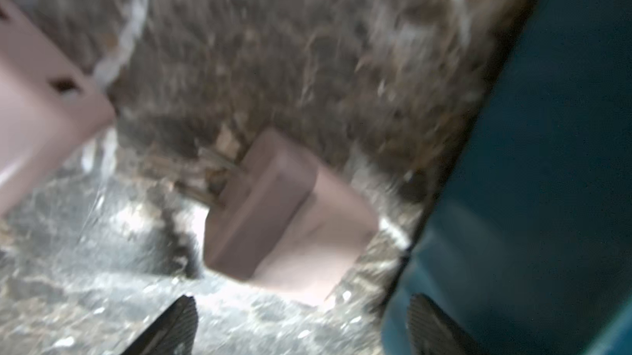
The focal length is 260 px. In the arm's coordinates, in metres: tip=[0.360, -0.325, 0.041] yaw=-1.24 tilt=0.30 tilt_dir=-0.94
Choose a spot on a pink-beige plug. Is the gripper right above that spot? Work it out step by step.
Pink-beige plug: pixel (2, 95)
Spot straight below the gripper: (286, 265)
Error right in the picture ≈ -0.060 m
Error up in the picture ≈ 0.075 m
Picture right, in the arm's axes = (cos(yaw), sin(yaw)) = (cos(-1.24), sin(-1.24)) = (0.325, -0.946)
Picture up, in the arm's axes = (-sin(yaw), cos(yaw)) = (0.946, 0.325)
Move = error right · picture right + error up · picture up = -0.060 · (0.325, -0.946) + 0.075 · (0.946, 0.325) = (0.051, 0.081) m
Target = tip + move = (0.360, -0.325) + (0.051, 0.081) = (0.411, -0.244) m
Distance to move = √(0.051² + 0.081²) = 0.096 m
Lined up (within 0.02 m)? 0.096 ≥ 0.02, so no
